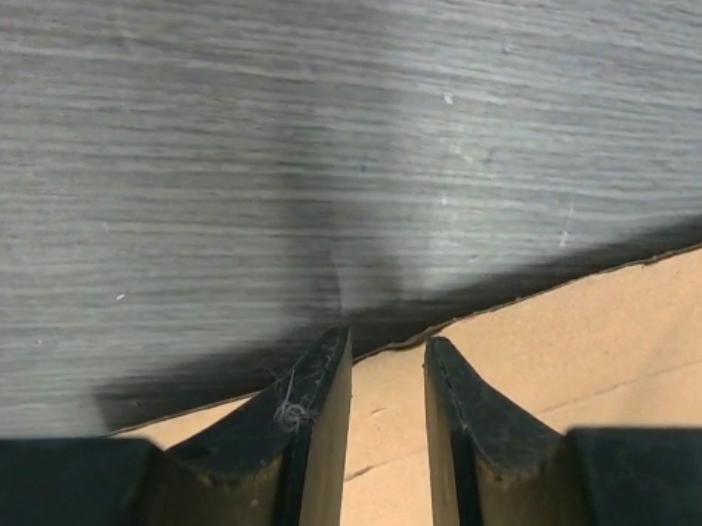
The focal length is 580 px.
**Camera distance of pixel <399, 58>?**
approximately 0.125 meters

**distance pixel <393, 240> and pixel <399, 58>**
approximately 0.045 meters

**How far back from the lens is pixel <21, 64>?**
approximately 0.113 meters

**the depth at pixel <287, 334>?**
approximately 0.158 meters

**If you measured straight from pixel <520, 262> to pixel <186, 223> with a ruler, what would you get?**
approximately 0.089 meters

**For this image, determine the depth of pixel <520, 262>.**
approximately 0.161 meters

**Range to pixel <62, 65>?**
approximately 0.114 meters

